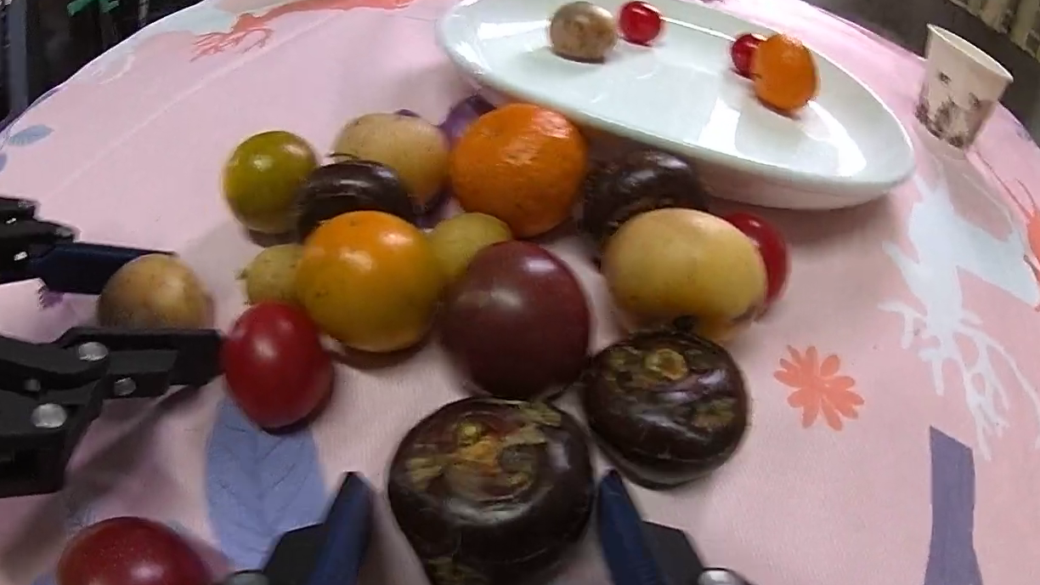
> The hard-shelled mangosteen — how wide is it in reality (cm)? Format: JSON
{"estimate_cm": 4.3}
